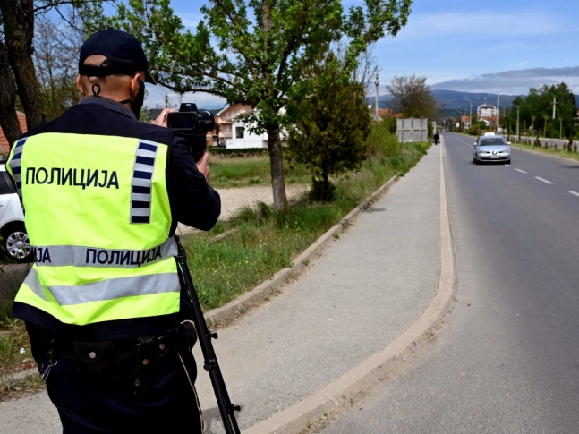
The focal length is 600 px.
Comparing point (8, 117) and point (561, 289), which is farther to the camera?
point (561, 289)

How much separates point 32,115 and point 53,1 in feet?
5.30

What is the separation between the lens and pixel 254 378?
14.7 ft

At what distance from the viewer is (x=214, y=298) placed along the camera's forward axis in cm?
605

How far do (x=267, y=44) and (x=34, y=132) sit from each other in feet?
26.5

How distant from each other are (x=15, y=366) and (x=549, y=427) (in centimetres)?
383

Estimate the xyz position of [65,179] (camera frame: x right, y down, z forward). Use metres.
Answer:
(-0.71, -0.12, 1.88)

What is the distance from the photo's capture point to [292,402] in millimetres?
4138

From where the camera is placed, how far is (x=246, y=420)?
12.8 feet

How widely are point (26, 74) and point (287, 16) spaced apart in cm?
424

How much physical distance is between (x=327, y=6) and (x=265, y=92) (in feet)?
5.42

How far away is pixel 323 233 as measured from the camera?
1018cm

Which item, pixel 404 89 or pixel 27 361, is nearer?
pixel 27 361

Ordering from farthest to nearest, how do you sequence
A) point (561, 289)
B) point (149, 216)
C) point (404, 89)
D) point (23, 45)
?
point (404, 89), point (561, 289), point (23, 45), point (149, 216)

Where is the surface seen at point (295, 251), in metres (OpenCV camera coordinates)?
(0.09, 0.50, 8.59)

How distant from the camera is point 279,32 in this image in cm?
937

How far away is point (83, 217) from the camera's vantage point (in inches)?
73.3

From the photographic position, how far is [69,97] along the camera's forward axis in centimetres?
2457

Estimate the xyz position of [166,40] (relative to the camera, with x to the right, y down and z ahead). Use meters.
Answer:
(-1.96, -2.80, 9.49)

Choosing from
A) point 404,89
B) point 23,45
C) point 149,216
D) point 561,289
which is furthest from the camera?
point 404,89

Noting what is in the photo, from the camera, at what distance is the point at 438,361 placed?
5.05 m

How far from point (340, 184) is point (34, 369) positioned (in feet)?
39.1

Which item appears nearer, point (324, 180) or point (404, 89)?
point (324, 180)
